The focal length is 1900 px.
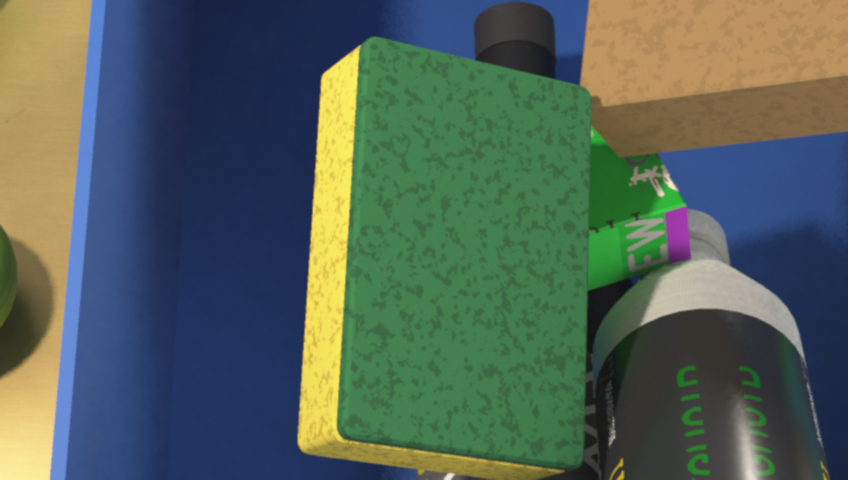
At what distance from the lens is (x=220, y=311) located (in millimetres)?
694

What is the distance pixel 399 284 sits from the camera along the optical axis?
51.4 centimetres

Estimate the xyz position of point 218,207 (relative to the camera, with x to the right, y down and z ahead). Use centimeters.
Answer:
(-7.8, -1.2, 71.5)

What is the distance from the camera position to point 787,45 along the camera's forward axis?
540 mm

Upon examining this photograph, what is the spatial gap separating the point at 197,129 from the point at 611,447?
262 millimetres

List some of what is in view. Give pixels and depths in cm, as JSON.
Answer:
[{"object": "bottle", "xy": [703, 376], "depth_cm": 53.0}]

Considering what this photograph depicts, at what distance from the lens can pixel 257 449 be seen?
2.191 feet

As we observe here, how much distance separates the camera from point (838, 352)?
0.682 meters

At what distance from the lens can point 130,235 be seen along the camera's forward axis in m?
0.594

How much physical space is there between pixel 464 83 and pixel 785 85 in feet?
0.298

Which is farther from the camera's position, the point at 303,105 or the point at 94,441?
the point at 303,105

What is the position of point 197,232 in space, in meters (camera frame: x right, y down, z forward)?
(-0.085, -0.003, 0.710)

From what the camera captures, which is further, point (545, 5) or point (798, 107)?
point (545, 5)

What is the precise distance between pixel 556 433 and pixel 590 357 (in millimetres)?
82

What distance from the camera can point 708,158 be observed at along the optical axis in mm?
722

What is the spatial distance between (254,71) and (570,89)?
219mm

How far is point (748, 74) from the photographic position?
1.778 ft

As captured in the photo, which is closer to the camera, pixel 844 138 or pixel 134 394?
pixel 134 394
